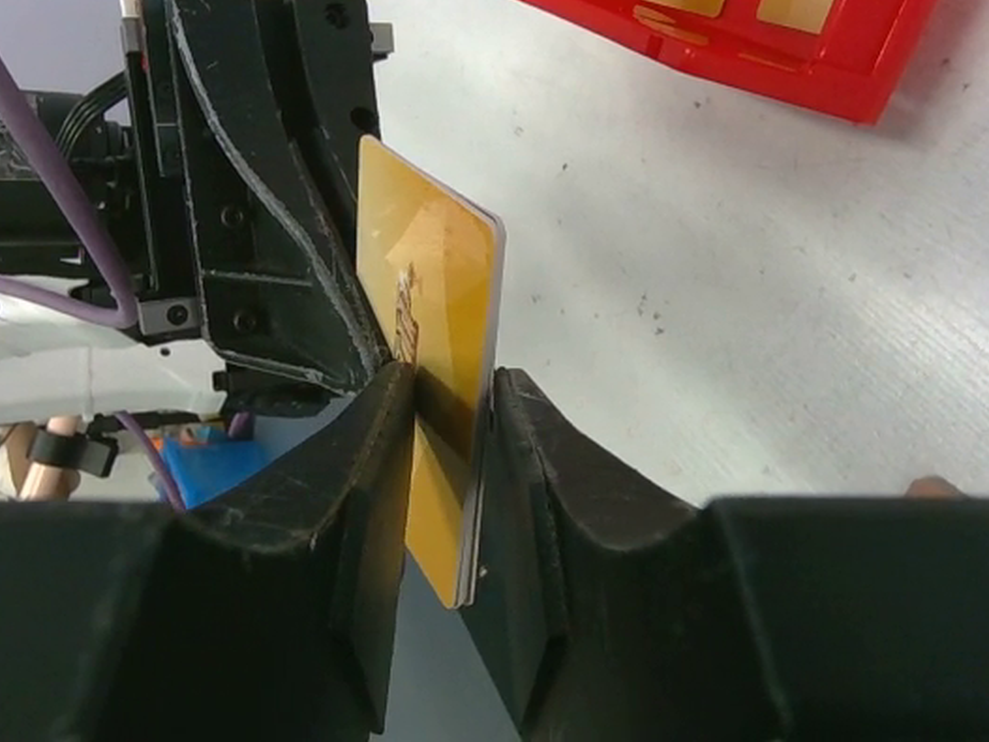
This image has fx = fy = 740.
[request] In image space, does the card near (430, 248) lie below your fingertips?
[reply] no
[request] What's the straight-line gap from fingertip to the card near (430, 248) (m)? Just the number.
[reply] 0.030
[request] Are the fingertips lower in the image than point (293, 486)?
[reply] no
